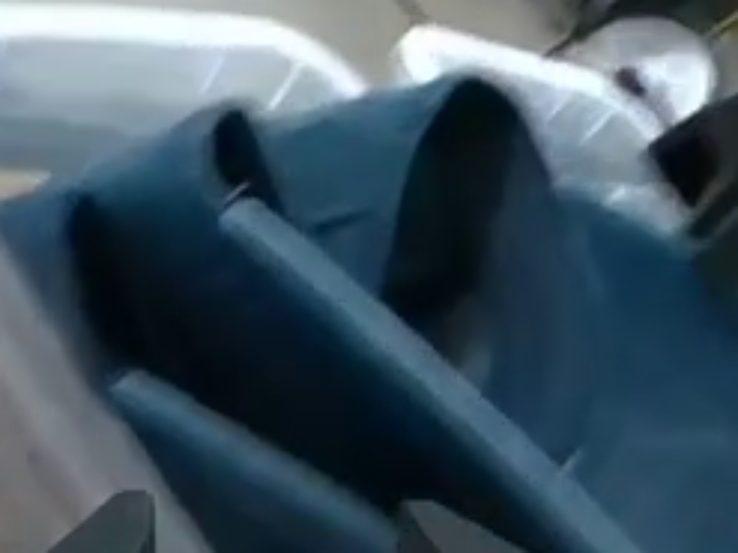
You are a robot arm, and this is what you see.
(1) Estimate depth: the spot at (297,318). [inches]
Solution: Roughly 7.1 in.
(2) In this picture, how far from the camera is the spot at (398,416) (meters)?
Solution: 0.180 m from the camera.
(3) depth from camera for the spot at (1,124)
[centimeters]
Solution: It's 25.5 cm away.
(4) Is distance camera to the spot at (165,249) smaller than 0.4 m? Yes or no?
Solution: Yes.
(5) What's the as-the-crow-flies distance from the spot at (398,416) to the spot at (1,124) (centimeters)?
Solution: I'd say 14.5 cm.
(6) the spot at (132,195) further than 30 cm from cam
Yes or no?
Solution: No.
